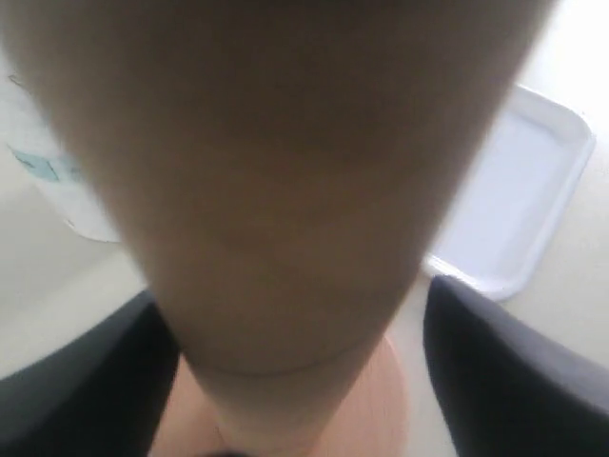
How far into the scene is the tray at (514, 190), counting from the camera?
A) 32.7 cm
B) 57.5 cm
A)
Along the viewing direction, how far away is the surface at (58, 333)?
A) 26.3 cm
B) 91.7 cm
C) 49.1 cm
A)
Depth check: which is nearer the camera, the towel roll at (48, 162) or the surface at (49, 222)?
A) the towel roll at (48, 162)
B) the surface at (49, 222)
A)
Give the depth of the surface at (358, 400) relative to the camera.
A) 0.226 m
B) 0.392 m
A)
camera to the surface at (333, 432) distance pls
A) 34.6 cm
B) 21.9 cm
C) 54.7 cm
B)
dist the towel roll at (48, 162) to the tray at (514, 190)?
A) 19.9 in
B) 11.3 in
B)
